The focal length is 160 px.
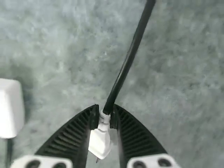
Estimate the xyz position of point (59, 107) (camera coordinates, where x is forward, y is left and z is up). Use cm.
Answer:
(14.6, 4.7, -2.3)

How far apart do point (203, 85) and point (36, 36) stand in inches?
5.71

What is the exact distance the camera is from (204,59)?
13.1cm

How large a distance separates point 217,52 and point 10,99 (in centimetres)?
17.0

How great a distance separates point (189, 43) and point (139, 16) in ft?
0.148

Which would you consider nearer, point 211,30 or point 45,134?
point 211,30

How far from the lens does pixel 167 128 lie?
0.151 meters

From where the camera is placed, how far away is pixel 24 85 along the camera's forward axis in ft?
0.461

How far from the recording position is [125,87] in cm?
13.8

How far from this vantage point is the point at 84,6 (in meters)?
0.119

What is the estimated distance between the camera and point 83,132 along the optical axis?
0.317 ft

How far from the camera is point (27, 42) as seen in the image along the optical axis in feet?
0.423

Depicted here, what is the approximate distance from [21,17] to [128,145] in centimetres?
12.1

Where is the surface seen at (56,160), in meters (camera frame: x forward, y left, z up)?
(0.073, 0.025, -0.036)

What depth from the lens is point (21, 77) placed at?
138 millimetres

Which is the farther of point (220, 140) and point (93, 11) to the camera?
point (220, 140)
